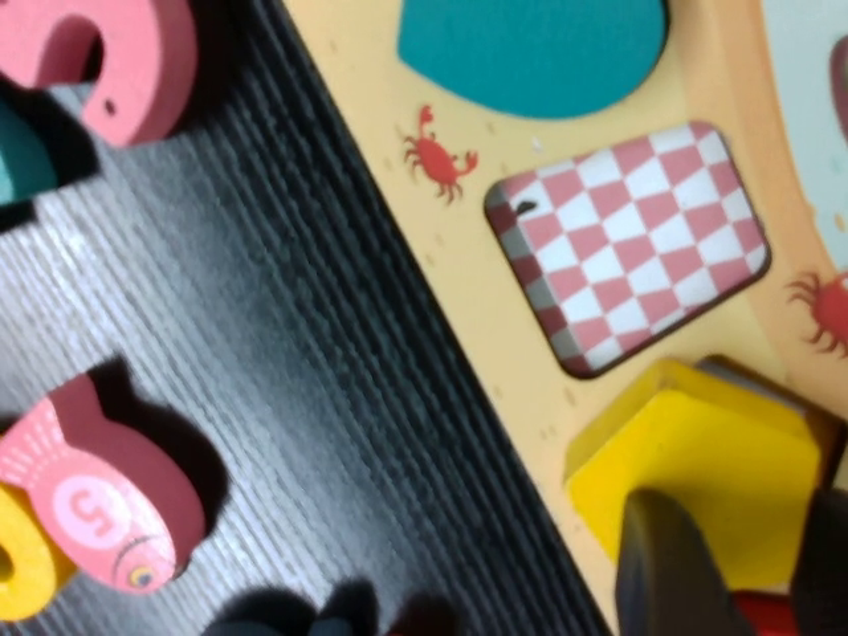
Input: Would the checkered hollow at (636, 239) make it through a 19 mm-wide passage? Yes or no?
Output: no
Input: Let me know the depth of the checkered hollow at (636, 239).
Output: 117 mm
